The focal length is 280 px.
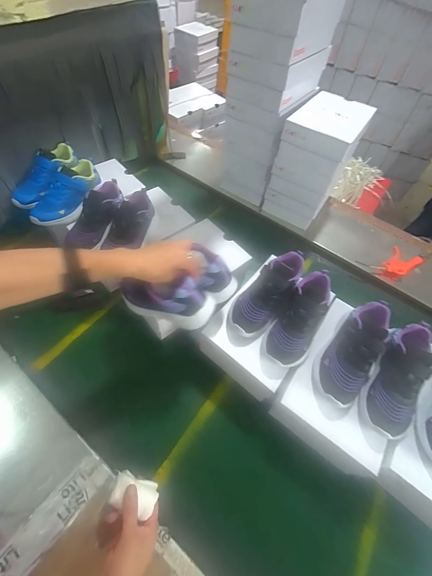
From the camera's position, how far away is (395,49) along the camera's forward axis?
1282 millimetres

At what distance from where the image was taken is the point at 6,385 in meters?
0.586

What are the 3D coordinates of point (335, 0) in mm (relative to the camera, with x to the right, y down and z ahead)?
(283, -680, 601)

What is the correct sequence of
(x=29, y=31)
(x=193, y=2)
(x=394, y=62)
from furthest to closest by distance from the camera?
(x=193, y=2) > (x=394, y=62) > (x=29, y=31)

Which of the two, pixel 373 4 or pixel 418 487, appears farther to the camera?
pixel 373 4

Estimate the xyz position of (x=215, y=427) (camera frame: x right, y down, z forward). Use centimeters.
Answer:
(-0.3, 28.7, 60.6)

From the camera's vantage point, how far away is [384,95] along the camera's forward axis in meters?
1.445

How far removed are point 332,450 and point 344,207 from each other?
799 millimetres

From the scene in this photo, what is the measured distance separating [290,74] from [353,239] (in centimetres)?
54.6

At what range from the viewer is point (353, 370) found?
0.534 m

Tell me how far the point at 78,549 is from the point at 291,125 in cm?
94.7

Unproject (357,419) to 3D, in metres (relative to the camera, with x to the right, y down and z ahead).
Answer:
(0.263, 0.241, 0.545)

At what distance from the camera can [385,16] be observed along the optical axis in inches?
47.31

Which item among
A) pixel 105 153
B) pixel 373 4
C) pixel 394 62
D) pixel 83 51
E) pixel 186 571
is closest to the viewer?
pixel 186 571

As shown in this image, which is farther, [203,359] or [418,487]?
[203,359]

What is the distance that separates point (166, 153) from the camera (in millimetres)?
1075

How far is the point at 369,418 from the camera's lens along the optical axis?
21.13 inches

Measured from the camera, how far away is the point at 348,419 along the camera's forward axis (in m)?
0.552

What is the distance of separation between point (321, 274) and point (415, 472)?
369 millimetres

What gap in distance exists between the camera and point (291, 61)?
59.5 cm

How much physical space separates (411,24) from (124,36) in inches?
52.83

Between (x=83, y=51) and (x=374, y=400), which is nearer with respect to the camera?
(x=374, y=400)

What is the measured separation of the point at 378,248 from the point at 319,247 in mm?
215
